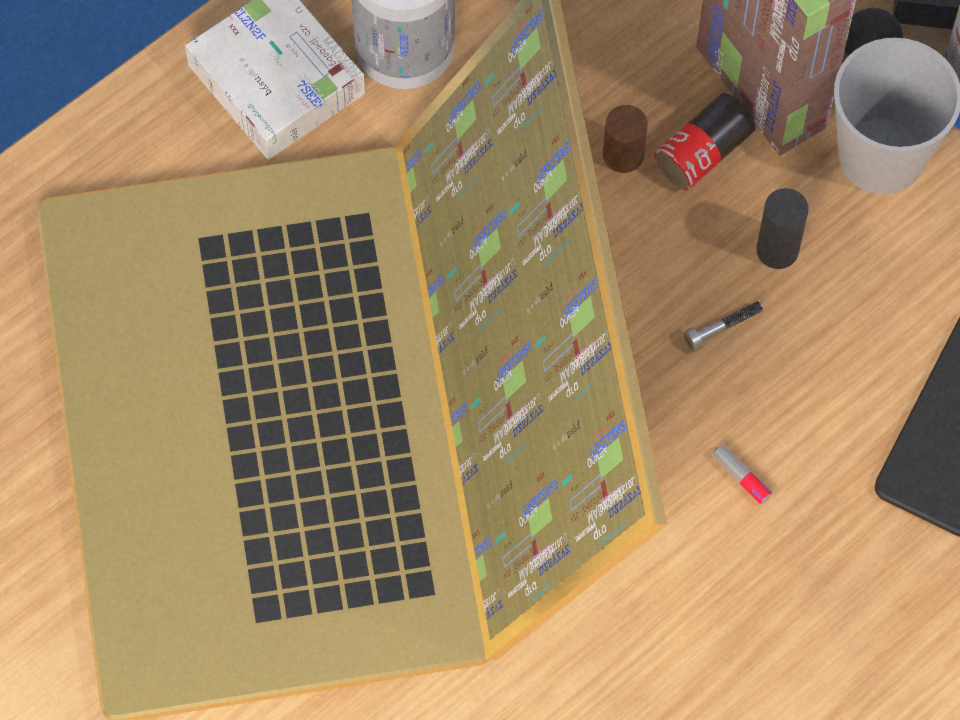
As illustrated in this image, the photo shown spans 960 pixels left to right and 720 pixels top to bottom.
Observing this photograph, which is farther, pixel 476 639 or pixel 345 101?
pixel 345 101

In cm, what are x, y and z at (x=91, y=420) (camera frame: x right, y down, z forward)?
(-24.3, 3.8, 203.8)

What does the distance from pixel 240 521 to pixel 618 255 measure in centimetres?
30.3

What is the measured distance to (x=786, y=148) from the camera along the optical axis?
212.2 cm

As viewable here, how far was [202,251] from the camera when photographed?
6.834 ft

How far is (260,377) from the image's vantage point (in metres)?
2.05

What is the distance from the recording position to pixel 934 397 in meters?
2.05

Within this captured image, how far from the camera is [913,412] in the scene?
80.62 inches

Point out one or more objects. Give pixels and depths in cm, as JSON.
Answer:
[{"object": "battery", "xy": [704, 141], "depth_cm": 209.5}, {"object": "cylinder", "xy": [625, 138], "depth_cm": 208.2}]

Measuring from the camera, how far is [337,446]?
79.95 inches

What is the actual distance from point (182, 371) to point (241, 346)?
0.133 ft

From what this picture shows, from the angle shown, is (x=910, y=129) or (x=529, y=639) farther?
(x=910, y=129)

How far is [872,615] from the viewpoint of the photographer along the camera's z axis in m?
2.00

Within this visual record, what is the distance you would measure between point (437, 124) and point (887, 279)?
0.31 meters

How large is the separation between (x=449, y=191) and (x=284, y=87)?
146 mm

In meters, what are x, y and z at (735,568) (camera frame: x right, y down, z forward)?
(0.158, 0.129, 2.015)

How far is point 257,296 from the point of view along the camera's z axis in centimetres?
207.1
